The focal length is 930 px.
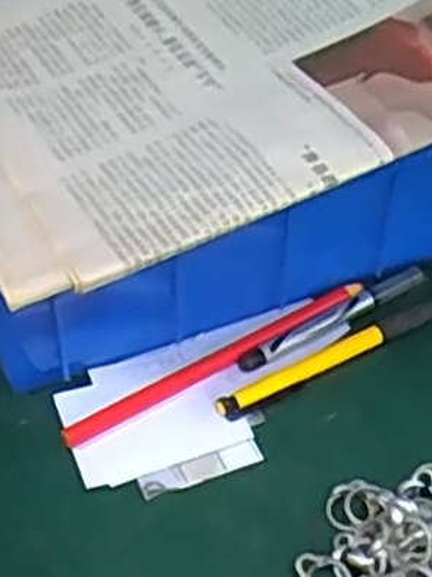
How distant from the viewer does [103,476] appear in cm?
38.8

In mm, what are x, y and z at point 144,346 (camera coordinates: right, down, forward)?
(-34, 28, 439)

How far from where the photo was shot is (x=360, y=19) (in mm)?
437

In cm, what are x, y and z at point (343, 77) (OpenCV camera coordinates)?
(5.5, -9.1, 41.0)

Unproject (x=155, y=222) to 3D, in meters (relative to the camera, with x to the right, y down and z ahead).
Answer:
(-0.023, -0.025, 0.357)

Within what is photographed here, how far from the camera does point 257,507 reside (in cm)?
38.0

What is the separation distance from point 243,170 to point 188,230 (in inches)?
1.52

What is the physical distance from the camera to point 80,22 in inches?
17.68

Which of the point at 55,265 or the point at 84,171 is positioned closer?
the point at 55,265

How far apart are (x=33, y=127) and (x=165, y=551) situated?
0.600 feet

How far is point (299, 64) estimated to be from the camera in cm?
41.7

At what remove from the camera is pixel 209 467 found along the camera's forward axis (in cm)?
39.3

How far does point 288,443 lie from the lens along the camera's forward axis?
0.402 meters

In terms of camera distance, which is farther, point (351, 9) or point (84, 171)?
point (351, 9)

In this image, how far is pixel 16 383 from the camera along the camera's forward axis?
1.359 feet

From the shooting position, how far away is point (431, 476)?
0.370 metres

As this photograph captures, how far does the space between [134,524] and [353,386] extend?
0.119 metres

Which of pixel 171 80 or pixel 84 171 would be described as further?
pixel 171 80

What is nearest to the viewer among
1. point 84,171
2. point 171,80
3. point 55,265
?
point 55,265

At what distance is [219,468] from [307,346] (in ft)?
0.249

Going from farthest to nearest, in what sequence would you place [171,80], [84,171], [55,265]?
[171,80] > [84,171] > [55,265]

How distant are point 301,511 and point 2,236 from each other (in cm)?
16.1

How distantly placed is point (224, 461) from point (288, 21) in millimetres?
201
